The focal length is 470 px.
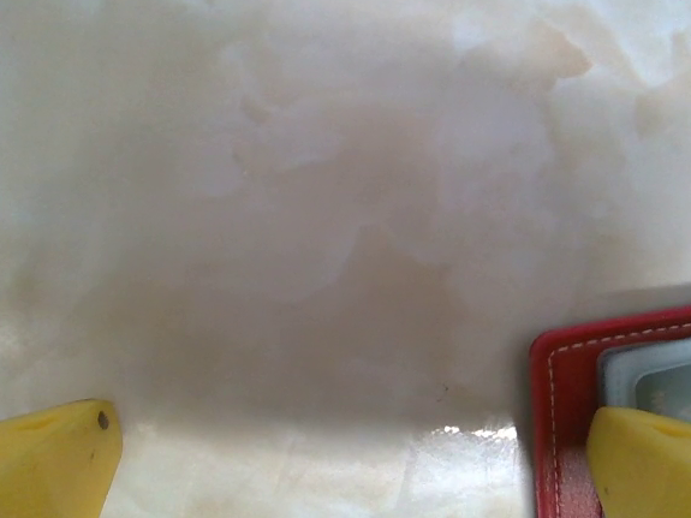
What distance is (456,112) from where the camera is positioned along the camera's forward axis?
89 mm

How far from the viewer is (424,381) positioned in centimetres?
10.0

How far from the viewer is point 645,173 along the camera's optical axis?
3.65 inches

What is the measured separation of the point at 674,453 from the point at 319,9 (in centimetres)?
9.3

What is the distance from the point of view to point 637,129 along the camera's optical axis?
0.09 m

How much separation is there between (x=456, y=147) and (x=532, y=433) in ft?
0.21

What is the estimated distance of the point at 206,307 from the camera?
0.10m

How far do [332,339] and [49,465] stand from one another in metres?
0.05

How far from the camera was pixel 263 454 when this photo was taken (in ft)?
0.33

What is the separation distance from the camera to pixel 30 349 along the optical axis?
0.311ft

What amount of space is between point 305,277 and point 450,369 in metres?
0.04

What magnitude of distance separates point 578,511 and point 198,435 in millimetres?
84

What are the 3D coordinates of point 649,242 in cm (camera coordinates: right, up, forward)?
(6.3, 0.3, 9.6)

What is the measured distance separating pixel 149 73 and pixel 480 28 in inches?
2.40

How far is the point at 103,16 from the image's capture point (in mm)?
83

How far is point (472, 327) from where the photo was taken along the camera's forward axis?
0.10m

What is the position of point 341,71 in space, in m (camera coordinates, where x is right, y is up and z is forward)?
(-0.001, 0.034, 0.086)

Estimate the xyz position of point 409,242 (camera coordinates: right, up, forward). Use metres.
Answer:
(0.013, 0.003, 0.094)
